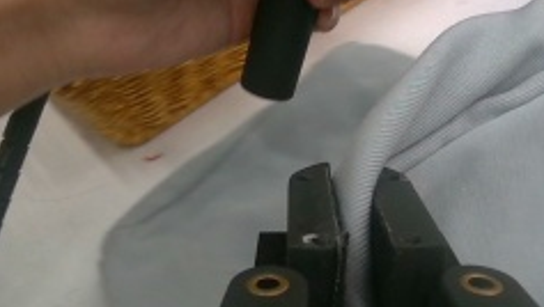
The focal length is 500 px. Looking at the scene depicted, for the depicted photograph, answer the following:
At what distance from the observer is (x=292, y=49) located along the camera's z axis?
0.677ft

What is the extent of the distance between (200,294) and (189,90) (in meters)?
0.159

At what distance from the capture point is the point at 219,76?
36.2cm

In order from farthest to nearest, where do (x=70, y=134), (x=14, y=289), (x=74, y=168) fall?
(x=70, y=134) > (x=74, y=168) > (x=14, y=289)

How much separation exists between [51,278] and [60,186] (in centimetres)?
7.7

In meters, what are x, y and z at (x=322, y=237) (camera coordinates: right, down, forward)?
(0.008, 0.013, 0.079)

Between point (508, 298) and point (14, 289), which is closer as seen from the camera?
point (508, 298)

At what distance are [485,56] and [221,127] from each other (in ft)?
0.753

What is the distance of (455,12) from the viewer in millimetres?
391

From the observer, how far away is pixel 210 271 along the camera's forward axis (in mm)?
241

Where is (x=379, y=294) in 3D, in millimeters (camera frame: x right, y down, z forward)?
(18, 24, 81)

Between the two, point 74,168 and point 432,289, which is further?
point 74,168

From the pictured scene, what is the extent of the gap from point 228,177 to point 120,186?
0.245ft

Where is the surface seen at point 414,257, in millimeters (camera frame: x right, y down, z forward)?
(22, 16, 74)

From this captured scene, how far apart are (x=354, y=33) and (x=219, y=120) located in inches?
5.31

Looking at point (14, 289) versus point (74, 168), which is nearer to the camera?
point (14, 289)

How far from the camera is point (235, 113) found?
347mm

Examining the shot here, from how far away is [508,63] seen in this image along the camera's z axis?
12.6cm

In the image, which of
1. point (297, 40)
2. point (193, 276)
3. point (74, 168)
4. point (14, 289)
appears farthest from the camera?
point (74, 168)

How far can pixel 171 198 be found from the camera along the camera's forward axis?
28.9 cm

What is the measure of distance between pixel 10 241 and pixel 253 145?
0.153 metres

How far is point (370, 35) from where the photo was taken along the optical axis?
0.389m

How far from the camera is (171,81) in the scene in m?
0.331
